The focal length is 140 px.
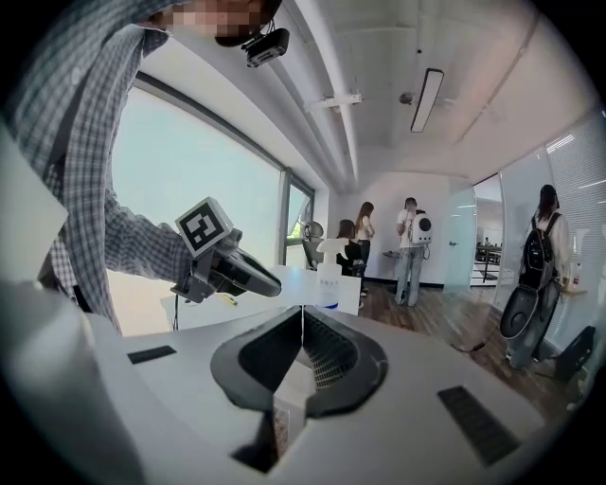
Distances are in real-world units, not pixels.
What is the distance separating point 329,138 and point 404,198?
2402 mm

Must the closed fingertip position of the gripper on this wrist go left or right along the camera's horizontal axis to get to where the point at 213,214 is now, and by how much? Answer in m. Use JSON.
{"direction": "left", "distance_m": 0.121}

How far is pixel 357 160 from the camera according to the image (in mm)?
1744

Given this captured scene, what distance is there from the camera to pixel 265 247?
1.53 m

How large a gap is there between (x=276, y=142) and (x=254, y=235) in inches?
34.95

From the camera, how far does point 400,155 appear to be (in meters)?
2.72

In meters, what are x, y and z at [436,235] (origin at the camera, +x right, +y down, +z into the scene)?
(2.761, -0.088, 2.384)

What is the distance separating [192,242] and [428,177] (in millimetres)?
3980

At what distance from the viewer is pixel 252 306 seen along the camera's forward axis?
0.45 m

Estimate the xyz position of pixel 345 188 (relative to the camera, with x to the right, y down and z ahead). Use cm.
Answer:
(90.8, -113.4, 304.5)

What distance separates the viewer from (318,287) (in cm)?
34.1

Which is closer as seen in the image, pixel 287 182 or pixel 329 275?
pixel 329 275

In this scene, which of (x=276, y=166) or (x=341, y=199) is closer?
(x=276, y=166)

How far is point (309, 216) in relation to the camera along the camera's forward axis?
98.27 inches

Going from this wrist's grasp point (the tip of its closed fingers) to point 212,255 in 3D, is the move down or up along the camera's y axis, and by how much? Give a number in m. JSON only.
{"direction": "up", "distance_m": 0.031}

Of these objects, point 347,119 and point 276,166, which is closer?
point 347,119

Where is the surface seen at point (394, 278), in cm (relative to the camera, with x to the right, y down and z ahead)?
(197.4, 84.6, 279.5)

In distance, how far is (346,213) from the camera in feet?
10.67

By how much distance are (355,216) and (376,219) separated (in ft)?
1.55

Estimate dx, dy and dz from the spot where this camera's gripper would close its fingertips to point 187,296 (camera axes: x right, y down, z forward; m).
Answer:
(-0.182, 0.039, 0.079)

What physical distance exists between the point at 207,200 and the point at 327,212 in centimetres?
230.8

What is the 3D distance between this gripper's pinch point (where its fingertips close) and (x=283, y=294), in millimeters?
516

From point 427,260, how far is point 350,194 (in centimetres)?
224.2

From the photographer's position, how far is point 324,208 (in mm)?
2408

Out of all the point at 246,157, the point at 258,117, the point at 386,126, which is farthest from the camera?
the point at 386,126

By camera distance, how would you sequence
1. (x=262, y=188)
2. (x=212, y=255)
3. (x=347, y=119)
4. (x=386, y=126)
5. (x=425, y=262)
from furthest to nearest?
(x=425, y=262)
(x=386, y=126)
(x=262, y=188)
(x=347, y=119)
(x=212, y=255)

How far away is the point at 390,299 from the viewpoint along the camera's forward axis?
2100mm
